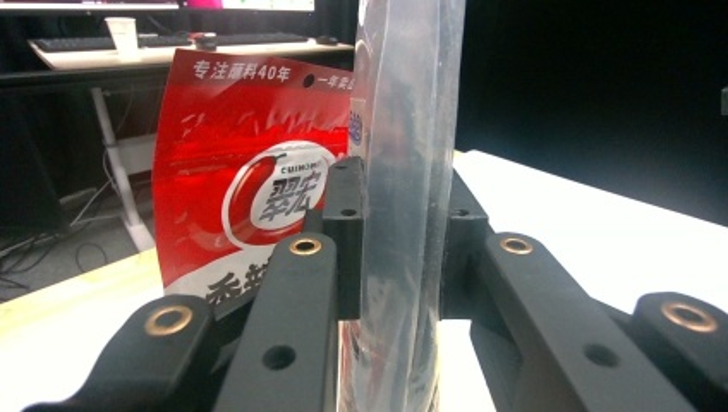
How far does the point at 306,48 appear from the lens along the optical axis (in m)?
1.439

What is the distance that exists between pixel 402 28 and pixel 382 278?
52mm

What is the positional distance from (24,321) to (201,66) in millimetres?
357

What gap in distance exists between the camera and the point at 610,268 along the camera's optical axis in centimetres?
41.1

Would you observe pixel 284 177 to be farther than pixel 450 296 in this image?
Yes

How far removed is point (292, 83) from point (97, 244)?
1717mm

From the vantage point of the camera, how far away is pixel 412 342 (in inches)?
3.38

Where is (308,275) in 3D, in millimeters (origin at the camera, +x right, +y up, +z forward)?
(-10, -13, 69)

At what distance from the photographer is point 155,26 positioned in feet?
4.813

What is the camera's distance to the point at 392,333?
0.086 meters

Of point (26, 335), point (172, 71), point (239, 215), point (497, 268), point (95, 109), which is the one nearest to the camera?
point (497, 268)

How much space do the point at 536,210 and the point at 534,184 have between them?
92mm

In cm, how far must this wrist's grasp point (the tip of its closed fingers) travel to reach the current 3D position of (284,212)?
12.4

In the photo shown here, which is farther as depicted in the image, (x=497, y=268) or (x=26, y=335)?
(x=26, y=335)

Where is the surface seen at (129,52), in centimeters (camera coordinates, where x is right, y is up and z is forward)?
(-71.6, 47.1, 113.1)

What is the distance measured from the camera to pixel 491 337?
78 mm

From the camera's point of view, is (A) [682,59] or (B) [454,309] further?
(A) [682,59]

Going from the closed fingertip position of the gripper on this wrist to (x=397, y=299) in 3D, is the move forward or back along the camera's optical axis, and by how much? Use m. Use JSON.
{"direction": "back", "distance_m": 0.025}

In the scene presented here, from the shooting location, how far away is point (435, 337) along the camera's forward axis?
0.088m

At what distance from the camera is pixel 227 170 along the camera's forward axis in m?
0.175

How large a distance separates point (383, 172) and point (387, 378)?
50 millimetres

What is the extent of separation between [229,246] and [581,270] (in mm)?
379

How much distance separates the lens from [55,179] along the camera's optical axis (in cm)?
164.5

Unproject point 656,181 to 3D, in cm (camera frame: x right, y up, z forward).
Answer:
(53.1, 4.6, 66.9)

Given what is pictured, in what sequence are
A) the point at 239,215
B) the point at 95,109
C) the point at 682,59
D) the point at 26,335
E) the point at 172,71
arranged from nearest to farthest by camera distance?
the point at 172,71 → the point at 239,215 → the point at 26,335 → the point at 682,59 → the point at 95,109

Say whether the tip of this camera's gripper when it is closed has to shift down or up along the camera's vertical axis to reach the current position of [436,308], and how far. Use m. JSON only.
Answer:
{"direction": "down", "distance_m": 0.028}

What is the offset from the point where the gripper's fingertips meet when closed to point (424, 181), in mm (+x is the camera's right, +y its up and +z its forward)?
(8, 0, -33)
